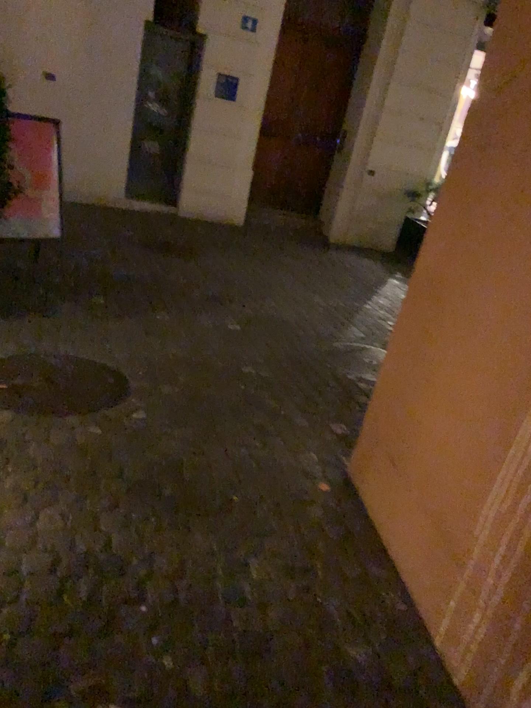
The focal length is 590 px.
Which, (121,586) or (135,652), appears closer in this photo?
(135,652)

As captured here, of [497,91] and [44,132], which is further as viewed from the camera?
[44,132]

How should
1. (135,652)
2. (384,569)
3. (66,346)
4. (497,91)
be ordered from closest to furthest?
(135,652) → (497,91) → (384,569) → (66,346)

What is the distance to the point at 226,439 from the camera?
2646 millimetres

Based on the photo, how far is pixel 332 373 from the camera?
369 centimetres

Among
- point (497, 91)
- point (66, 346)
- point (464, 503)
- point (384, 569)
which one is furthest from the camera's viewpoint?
point (66, 346)

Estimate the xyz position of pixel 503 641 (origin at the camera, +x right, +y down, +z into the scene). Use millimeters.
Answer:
(606, 749, 1494)

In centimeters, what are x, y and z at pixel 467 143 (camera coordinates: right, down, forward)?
(69, -68, 199)

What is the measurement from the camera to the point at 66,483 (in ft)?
6.93

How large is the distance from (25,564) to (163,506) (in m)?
0.51

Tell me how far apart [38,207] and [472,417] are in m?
3.40

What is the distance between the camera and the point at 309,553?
2053mm

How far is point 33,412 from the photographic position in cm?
253

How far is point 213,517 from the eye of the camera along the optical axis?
2123mm

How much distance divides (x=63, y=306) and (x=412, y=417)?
2603 mm

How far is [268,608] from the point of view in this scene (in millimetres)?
1782

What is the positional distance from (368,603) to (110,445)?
1167 millimetres

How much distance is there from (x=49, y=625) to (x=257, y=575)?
64 centimetres

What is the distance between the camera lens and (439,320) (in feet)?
6.59

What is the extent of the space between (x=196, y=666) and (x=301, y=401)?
1.78 metres

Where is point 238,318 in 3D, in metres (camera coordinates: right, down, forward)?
(-0.20, -0.21, 4.37)

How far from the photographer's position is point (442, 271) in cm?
202
